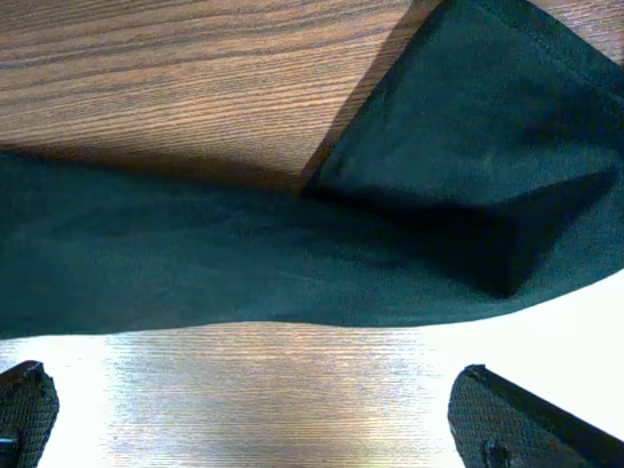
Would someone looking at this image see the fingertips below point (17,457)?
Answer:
no
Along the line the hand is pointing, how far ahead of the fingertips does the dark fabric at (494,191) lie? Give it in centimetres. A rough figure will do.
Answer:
11 cm
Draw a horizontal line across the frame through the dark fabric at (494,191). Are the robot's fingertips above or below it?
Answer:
below
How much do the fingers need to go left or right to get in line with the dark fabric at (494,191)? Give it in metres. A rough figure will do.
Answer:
right 0.11 m
